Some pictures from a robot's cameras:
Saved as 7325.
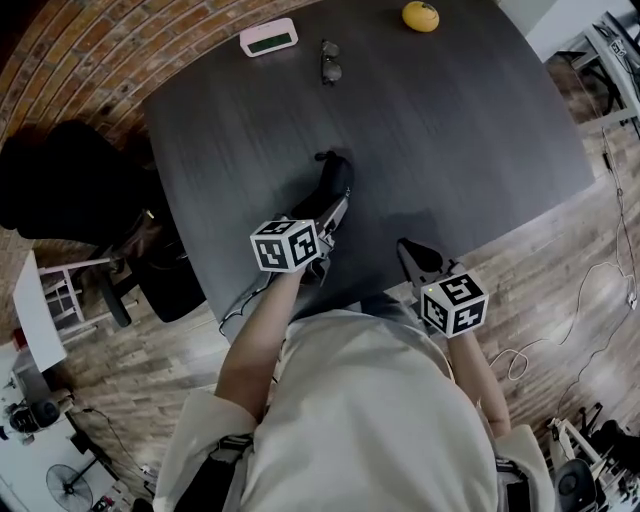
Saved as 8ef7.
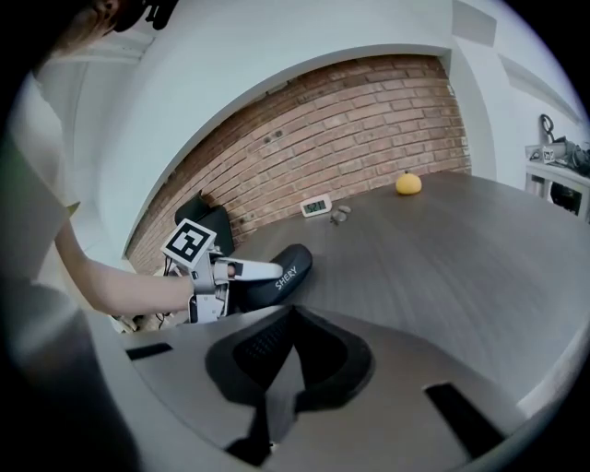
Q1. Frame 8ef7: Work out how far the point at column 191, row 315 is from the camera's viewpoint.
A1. 6.2 in

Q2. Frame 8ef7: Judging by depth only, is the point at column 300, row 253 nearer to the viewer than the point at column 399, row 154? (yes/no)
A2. yes

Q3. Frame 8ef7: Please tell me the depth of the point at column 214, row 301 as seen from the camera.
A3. 6.8 in

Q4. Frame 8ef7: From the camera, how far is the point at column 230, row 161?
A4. 28.7 in

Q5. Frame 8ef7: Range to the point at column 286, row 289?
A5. 8.9 in

